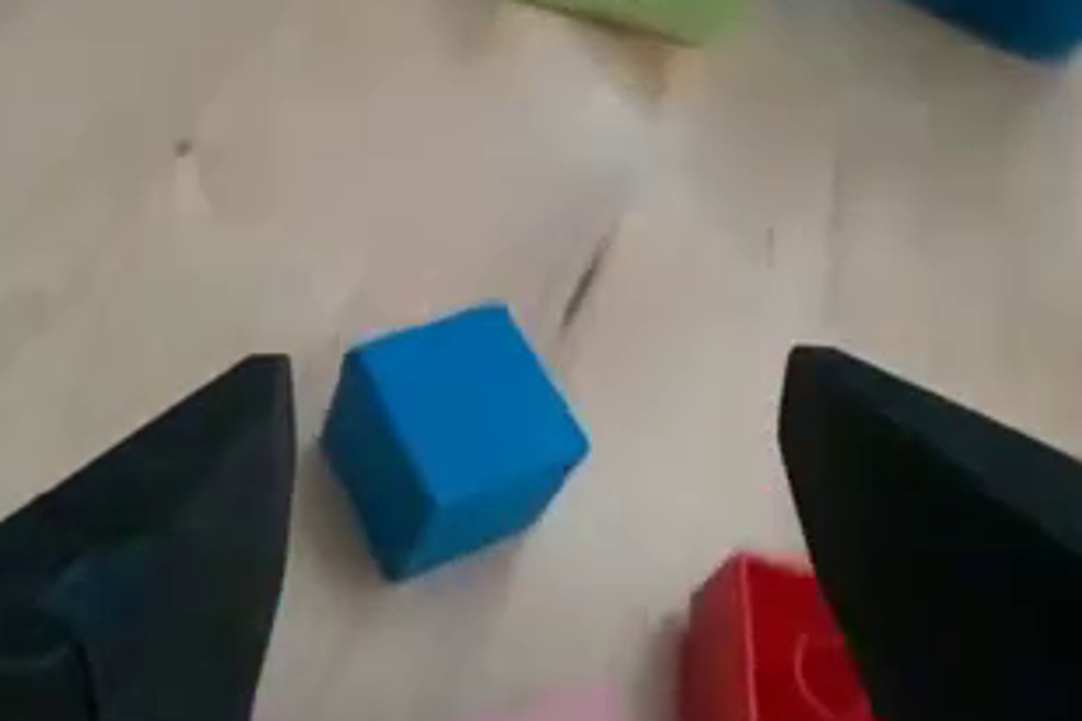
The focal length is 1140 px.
If your eyes travel down the frame, which of the small blue cube @ (453,439) or the red brick @ (793,701) is the final one they meet?
Answer: the red brick
Which way, right or left in the image, would the red brick @ (793,701) be shoved if the small blue cube @ (453,439) were pushed straight into it?
Answer: right
Starting at the red brick @ (793,701) in the picture, which horizontal direction leads toward the small blue cube @ (453,439), left or right?
Answer: left
Trimming the image from the top edge downward, which of the red brick @ (793,701) or the small blue cube @ (453,439) stays visible longer?
Answer: the red brick
